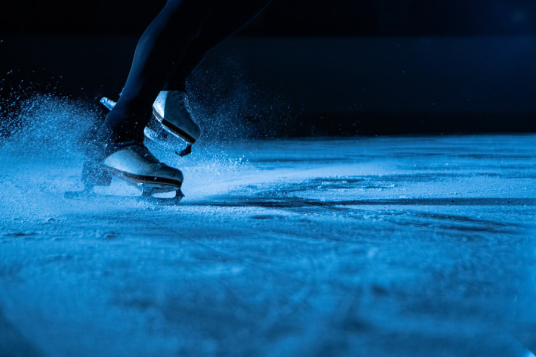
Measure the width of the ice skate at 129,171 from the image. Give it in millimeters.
Approximately 94 millimeters

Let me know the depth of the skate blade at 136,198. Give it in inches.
Approximately 77.0 inches

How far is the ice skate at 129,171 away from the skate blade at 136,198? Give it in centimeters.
Approximately 11.2 centimeters

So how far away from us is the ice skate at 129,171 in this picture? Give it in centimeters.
Approximately 186.4 centimeters

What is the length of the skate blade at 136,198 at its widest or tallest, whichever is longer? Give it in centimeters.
Approximately 28.7 centimeters

